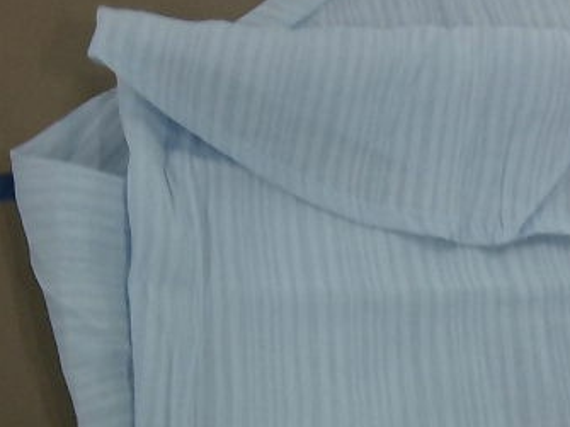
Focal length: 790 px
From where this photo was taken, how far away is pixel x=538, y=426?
about 255 mm

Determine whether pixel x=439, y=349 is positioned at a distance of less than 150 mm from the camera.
no

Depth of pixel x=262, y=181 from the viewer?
about 278 mm

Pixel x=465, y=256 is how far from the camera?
about 275 mm

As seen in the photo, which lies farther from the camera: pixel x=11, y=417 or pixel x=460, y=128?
pixel x=460, y=128

